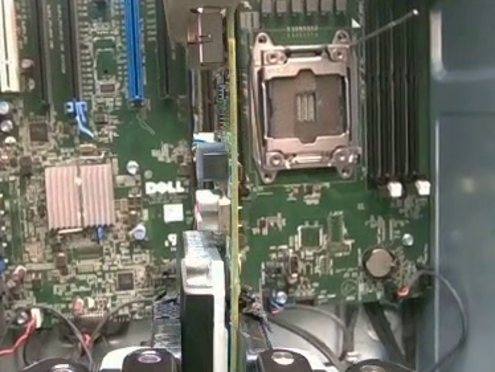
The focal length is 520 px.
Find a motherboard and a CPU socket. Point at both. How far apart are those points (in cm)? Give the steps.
Motherboard: pixel (105, 126), depth ≈ 35.3 cm
CPU socket: pixel (305, 99), depth ≈ 36.0 cm
Gap across the image ≈ 13.8 cm
Depth gap = 36.0 − 35.3 = 0.7 cm
Straight-line distance = √(gap across the image² + depth gap²) = √(13.8² + 0.7²) = 13.8 cm
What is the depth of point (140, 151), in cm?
35.6
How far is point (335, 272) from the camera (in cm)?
37.5
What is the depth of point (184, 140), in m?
0.36
